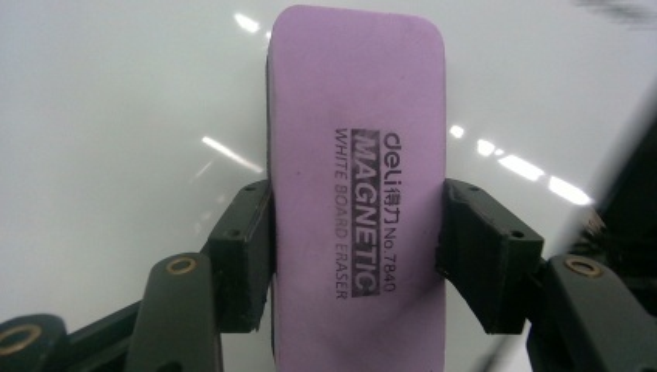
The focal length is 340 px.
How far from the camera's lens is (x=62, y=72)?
142 millimetres

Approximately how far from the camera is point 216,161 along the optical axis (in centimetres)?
13.5

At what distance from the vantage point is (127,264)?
0.137m

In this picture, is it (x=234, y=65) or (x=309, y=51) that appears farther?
(x=234, y=65)

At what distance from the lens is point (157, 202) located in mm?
136

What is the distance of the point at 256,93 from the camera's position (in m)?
0.135

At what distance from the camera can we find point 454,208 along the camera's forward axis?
0.290 ft

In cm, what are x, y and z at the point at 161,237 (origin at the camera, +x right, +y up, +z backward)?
(-6.7, -2.1, -13.6)

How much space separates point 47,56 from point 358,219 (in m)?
0.153

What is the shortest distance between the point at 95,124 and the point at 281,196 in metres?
0.104

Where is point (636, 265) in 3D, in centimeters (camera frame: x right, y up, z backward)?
(124.2, -31.8, -134.3)

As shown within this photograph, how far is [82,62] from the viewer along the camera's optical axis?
0.463 ft

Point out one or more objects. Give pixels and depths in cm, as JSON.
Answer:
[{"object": "eraser", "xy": [357, 186], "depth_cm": 8.9}]

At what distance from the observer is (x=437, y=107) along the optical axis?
92mm

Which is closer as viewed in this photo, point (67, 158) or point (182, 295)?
point (182, 295)

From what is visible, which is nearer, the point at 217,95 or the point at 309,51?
the point at 309,51

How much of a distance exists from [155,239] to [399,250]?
0.327 feet

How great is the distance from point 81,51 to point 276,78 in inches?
4.35
